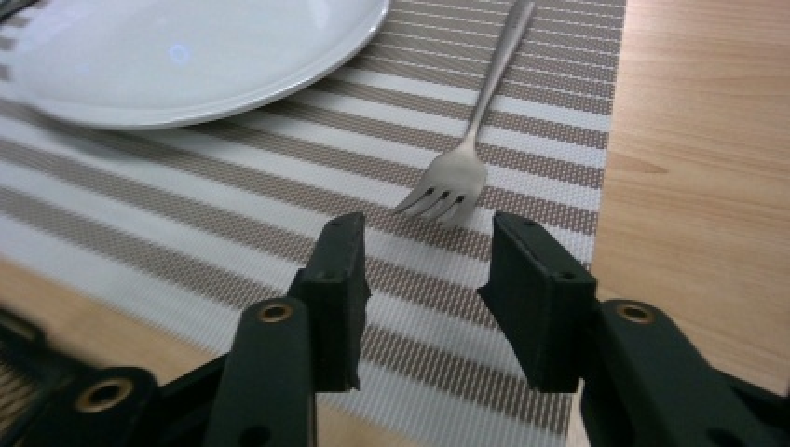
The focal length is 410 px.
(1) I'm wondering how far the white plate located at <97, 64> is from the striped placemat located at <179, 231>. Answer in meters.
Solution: 0.139 m
